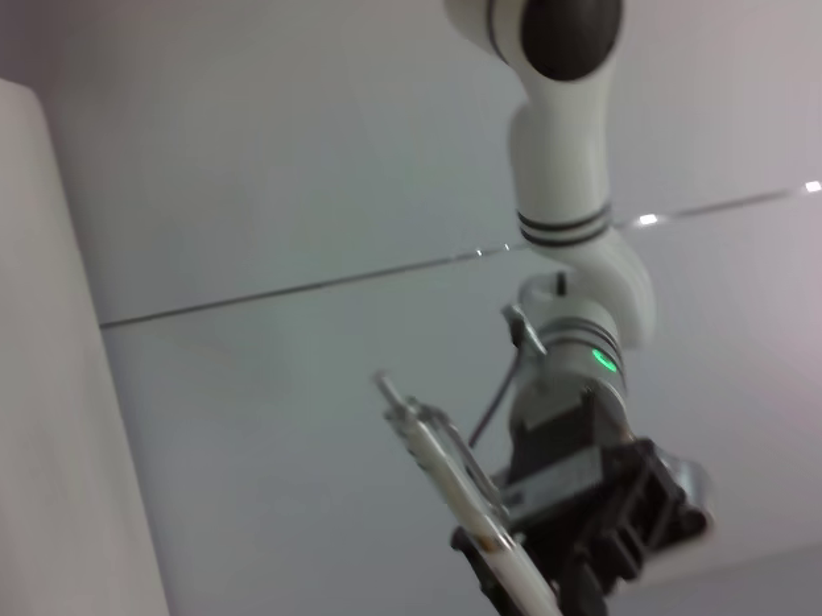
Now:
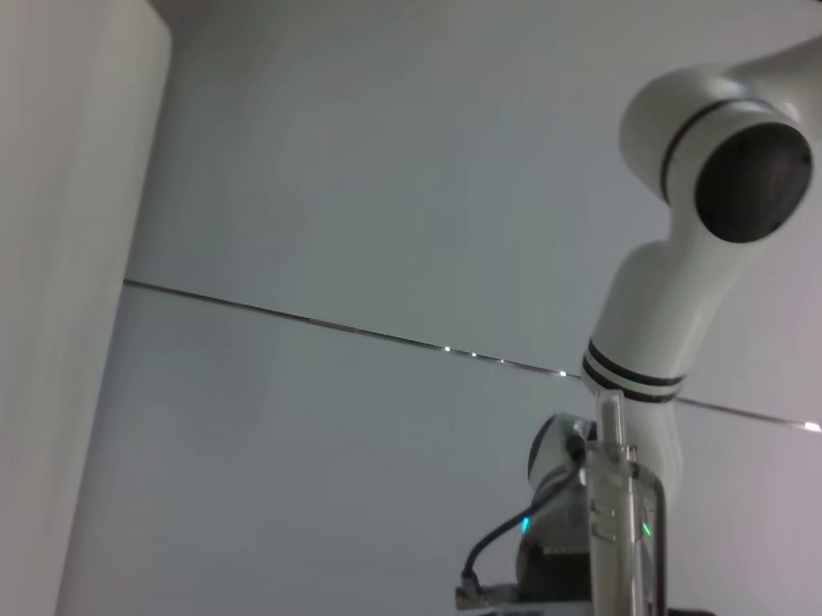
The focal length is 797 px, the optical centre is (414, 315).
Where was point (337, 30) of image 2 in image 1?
[184, 16]
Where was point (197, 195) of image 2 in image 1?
[130, 223]
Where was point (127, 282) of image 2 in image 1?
[104, 327]
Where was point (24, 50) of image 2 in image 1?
out of view
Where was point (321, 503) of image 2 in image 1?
[361, 442]
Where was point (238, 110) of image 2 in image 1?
[129, 129]
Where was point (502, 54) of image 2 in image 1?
out of view
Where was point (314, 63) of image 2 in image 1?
[178, 56]
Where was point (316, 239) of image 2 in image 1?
[253, 216]
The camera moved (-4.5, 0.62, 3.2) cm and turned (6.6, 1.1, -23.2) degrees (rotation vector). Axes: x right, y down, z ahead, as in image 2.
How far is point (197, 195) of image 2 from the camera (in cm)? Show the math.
Match in image 1: (130, 223)
Lens distortion: small
Without the rotation = (130, 223) rotated by (-6.6, -1.1, 23.2) degrees = (158, 206)
Shift in x = 158 - 197 = -39 px
Pixels from centre = 158 - 414 = -256 px
Depth = (focal length * move right - pixels from centre * move ahead) / shift = (797 * (-4.5) - (-256) * 3.2) / (-39) = (-3586.5 - (-819.2)) / (-39) = -2767.3 / (-39) = 71.0 cm
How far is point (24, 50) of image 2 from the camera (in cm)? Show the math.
Match in image 1: out of view, so can't triangulate
Depth by eye: about 37.7 cm
